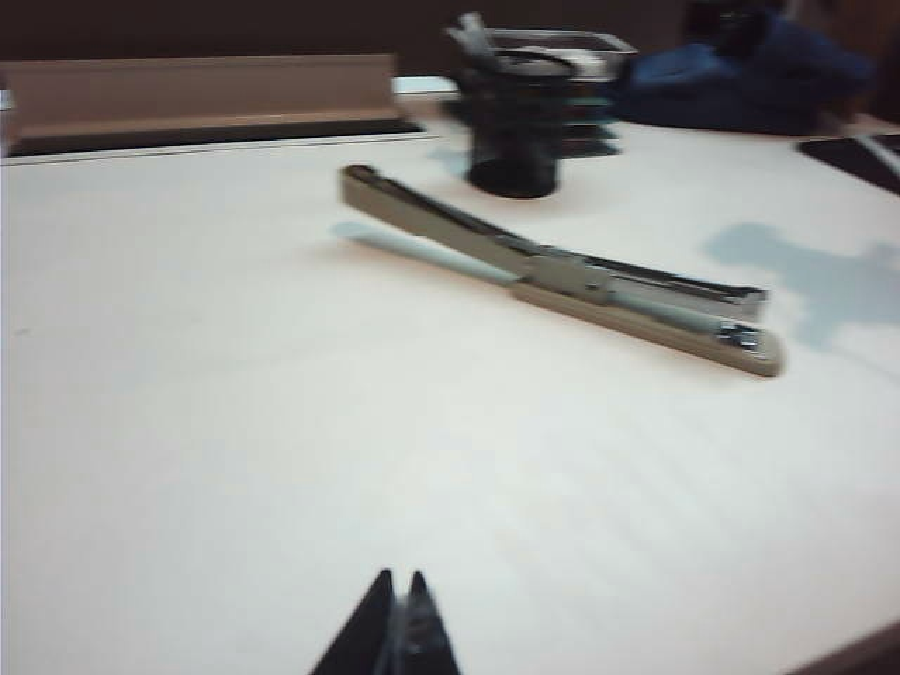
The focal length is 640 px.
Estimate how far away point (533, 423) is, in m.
0.313
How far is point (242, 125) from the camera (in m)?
0.634
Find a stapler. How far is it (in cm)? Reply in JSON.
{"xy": [689, 315], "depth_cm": 36.9}
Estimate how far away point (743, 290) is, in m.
0.358
